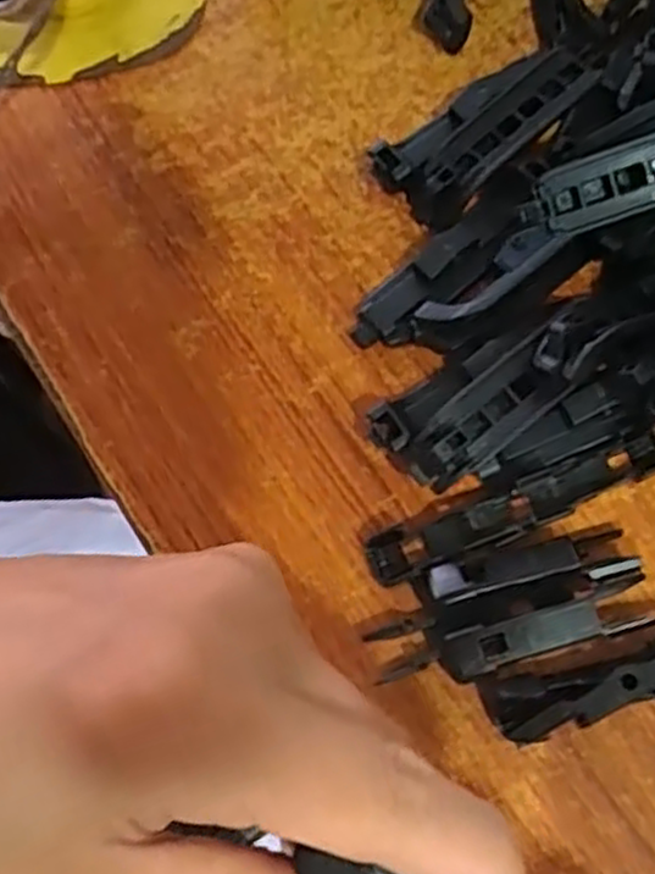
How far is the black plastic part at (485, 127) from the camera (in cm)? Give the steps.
Endpoints: (413, 217), (589, 51)
True span ≈ 7.6 cm
Span in the image = √((589 - 413)² + (217 - 51)²) = 242 px
Focal length ≈ 880 px
Distance from the camera = focal length × true span / span in the image = 880 × 7.6 / 242 = 27.6 cm
